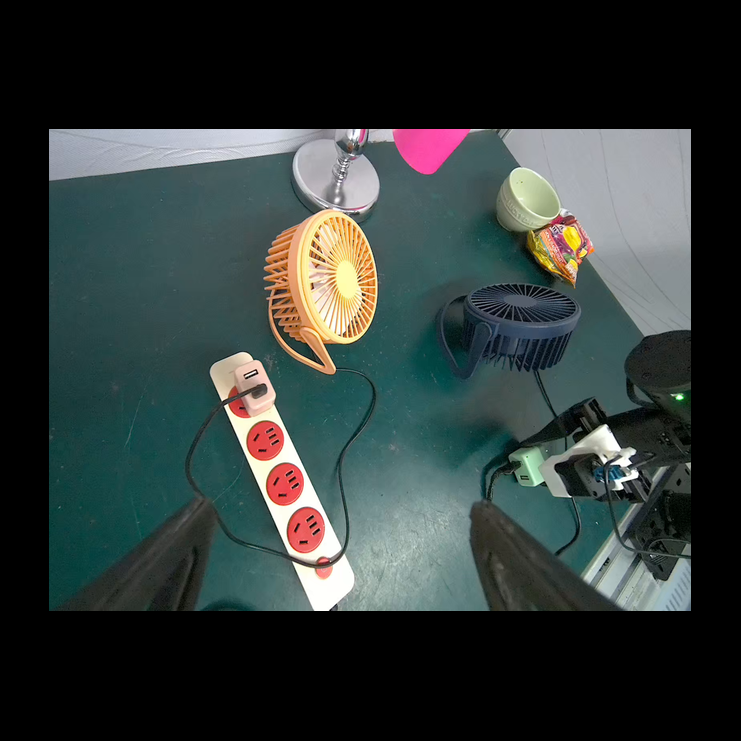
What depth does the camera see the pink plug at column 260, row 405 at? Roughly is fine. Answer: ~23cm.
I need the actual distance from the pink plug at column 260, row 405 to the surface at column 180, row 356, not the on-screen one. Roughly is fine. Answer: ~13cm.
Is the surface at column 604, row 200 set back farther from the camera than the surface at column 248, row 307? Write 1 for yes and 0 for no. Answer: 1
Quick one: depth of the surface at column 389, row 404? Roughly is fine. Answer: ~36cm.
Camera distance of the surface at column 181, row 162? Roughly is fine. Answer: ~34cm.
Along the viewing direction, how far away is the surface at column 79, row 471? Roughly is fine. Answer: ~22cm.
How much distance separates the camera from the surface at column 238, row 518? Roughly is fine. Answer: ~26cm.
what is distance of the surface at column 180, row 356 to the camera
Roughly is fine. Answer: ~28cm.
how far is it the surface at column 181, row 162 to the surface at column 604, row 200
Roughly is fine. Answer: ~79cm.
